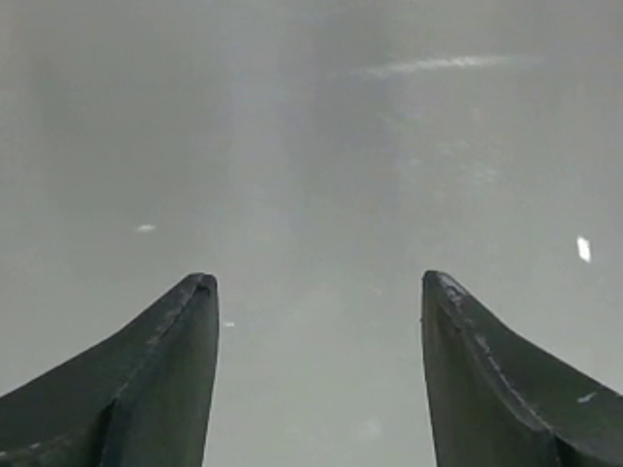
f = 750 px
How do the point at (x=189, y=138) and the point at (x=63, y=454) compare, which is closer to the camera? Answer in a sentence.
Answer: The closer one is the point at (x=63, y=454).
what depth is the point at (x=481, y=119) at
(in metres) Tell me briefly.
Answer: Roughly 0.227 meters from the viewpoint.
I'd like the distance from the camera to the point at (x=574, y=283). (in metres) Tell me briefly.
Answer: Somewhere near 0.252 meters.
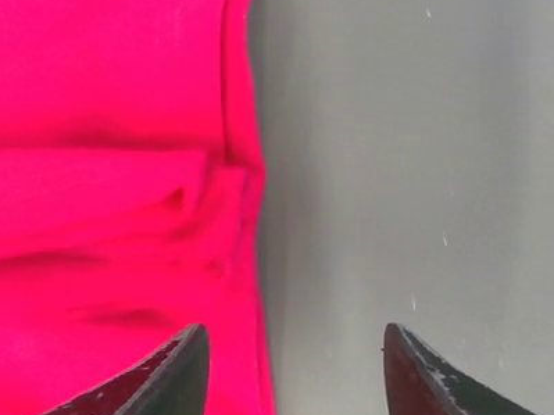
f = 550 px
what depth is the point at (x=361, y=183) at
(in metres) Tell me briefly.
Answer: Roughly 0.211 meters from the viewpoint.
I'd like the distance from the camera to the point at (x=190, y=346). (in metres) Tell me briefly.
Answer: Somewhere near 0.123 meters.
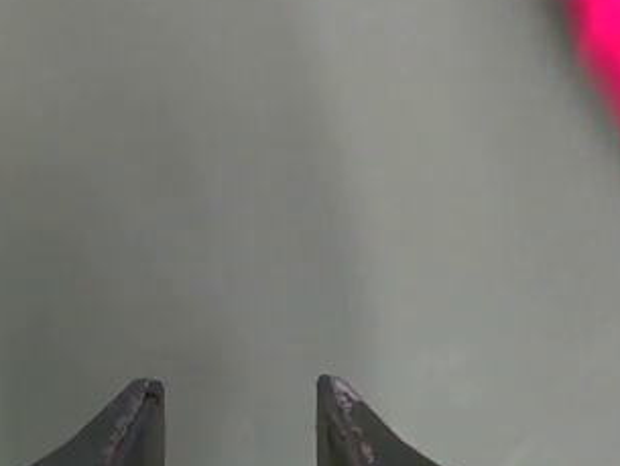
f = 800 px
what depth is the point at (x=568, y=235) at
(in metres) Tell me briefly.
Answer: Roughly 0.189 meters from the viewpoint.
I'd like the distance from the camera to the point at (x=517, y=202). (in metres) Tell me briefly.
Answer: Somewhere near 0.188 meters.
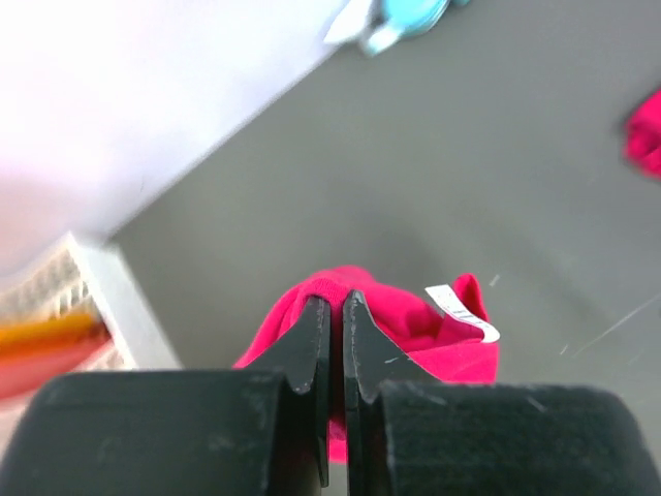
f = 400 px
what depth is the point at (x=552, y=278) at
(in metres) Tell me briefly.
Answer: Roughly 0.478 meters from the viewpoint.
I'd like the distance from the camera to the point at (x=18, y=326). (in metres) Tell me briefly.
Answer: Somewhere near 0.396 meters.
